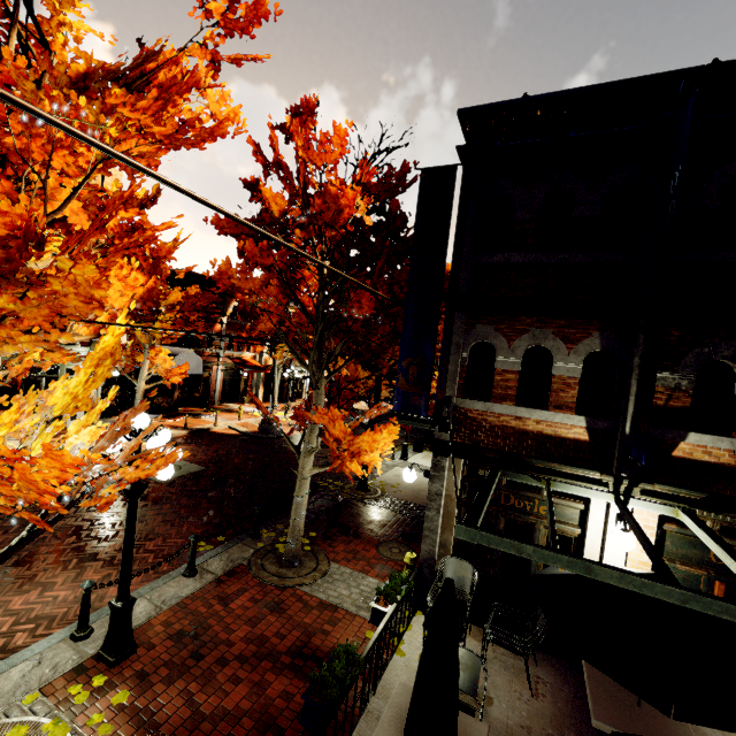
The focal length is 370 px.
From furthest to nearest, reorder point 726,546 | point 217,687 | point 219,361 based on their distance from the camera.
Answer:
1. point 219,361
2. point 217,687
3. point 726,546

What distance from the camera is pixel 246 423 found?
75.7ft

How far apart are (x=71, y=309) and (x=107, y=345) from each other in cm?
103

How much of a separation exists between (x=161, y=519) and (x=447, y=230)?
10430 mm

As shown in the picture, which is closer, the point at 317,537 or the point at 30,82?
the point at 30,82

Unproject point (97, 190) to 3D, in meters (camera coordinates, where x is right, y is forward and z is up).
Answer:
(-3.65, 4.96, 2.40)

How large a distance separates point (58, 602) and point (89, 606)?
1.55 meters

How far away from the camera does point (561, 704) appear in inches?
221

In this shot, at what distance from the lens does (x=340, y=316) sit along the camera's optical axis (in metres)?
7.98

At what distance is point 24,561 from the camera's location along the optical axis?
7.71 metres

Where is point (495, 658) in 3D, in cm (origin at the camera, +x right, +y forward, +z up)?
(220, 637, -503)

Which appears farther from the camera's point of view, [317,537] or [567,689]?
[317,537]

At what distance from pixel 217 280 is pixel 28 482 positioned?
17.3ft

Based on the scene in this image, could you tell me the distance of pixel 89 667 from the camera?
211 inches

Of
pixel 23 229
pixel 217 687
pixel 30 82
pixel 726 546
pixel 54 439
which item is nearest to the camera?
pixel 23 229

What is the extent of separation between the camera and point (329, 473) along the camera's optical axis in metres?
15.7

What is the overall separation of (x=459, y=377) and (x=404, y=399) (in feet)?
4.04

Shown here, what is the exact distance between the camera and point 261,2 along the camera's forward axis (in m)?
4.63

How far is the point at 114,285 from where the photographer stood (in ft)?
15.6

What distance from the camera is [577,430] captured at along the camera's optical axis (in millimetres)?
6371

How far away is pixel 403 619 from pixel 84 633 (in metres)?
5.34

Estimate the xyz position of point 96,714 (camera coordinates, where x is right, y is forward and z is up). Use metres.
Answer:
(-3.45, 4.67, -4.40)
